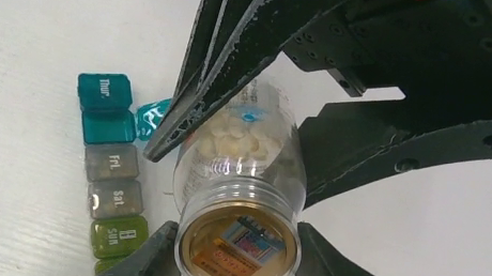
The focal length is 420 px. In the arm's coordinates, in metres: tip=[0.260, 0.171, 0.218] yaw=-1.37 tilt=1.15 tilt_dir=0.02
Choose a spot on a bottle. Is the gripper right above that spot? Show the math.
Bottle: pixel (240, 174)
Spot straight below the gripper: (239, 233)
Gap right in the image ~ -0.007 m
Gap up in the image ~ 0.017 m
Image right, in the arm's axes = (cos(yaw), sin(yaw)) = (cos(-1.37), sin(-1.37)) = (0.199, -0.980)
Image up, in the arm's axes = (-sin(yaw), cos(yaw)) = (0.980, 0.199)
Move = gap right * image right + gap up * image up = -0.007 * (0.199, -0.980) + 0.017 * (0.980, 0.199) = (0.015, 0.010) m
New position = tip + move = (0.260, 0.171) + (0.015, 0.010) = (0.275, 0.181) m
Length of the move = sqrt(0.015**2 + 0.010**2) = 0.018 m
Lined up (within 0.02 m)? 0.018 < 0.02, so yes
